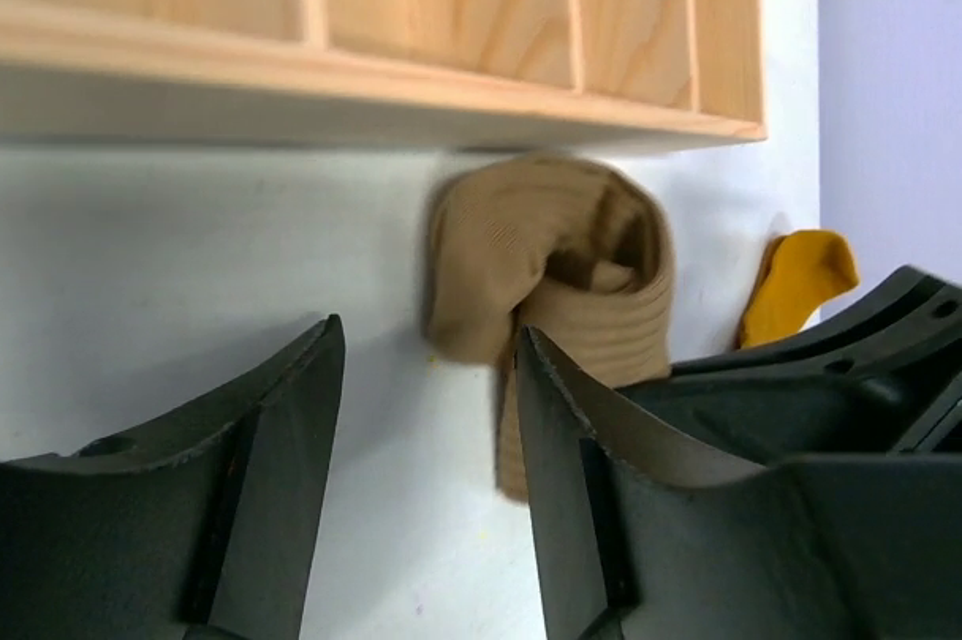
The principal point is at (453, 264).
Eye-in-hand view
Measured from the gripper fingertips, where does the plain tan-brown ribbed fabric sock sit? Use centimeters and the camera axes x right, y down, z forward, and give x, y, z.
(3.5, -2.4, 4.1)

